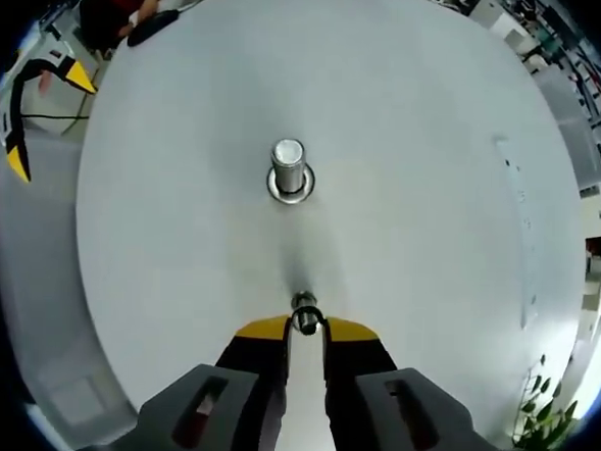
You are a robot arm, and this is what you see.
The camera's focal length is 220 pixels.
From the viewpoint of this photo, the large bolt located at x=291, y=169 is 11.4 centimetres away.
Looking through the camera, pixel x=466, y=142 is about 18.8 centimetres away.
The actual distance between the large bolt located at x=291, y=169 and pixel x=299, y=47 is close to 20.0 centimetres.
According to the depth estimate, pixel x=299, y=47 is 19.4 centimetres from the camera.
